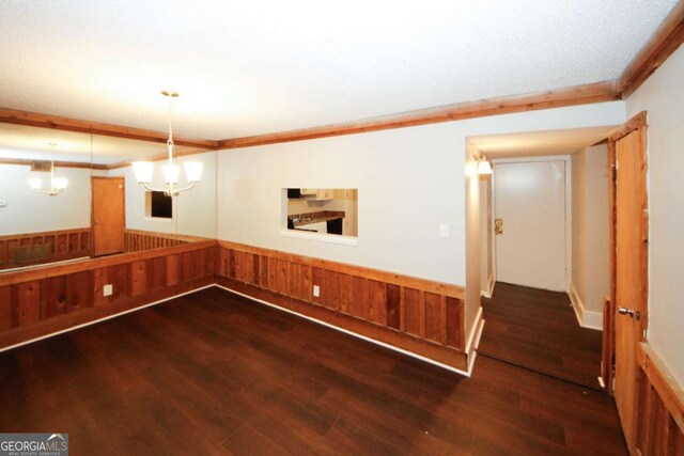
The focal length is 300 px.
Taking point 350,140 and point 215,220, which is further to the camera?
point 215,220

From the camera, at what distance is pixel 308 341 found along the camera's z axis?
10.9 ft

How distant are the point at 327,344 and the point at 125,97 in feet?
9.95

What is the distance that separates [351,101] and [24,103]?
3.00 m

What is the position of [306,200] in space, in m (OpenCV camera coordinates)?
(-0.75, -0.58, 6.31)

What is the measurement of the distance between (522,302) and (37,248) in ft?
20.3

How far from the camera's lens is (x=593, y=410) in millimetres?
2291

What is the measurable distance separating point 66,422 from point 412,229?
3.13 meters

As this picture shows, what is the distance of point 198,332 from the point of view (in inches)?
137

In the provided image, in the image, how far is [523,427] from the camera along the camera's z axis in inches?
83.9

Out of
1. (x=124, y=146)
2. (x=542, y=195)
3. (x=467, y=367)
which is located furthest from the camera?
(x=542, y=195)

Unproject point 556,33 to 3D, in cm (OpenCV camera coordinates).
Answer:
(110, -100, 154)

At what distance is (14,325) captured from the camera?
3117 mm

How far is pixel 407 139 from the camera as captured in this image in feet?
9.89

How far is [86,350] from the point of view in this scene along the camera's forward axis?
305cm

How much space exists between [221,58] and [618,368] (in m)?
3.53

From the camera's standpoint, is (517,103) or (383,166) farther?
(383,166)

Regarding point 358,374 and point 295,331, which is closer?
point 358,374

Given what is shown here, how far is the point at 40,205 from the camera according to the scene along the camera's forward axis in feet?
11.0

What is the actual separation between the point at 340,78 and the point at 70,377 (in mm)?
3385

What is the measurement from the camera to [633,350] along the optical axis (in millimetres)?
1918

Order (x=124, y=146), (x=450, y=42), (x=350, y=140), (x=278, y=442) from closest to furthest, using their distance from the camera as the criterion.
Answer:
(x=450, y=42) < (x=278, y=442) < (x=350, y=140) < (x=124, y=146)

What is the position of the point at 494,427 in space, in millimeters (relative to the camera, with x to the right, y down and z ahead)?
(1084, 1423, 2135)
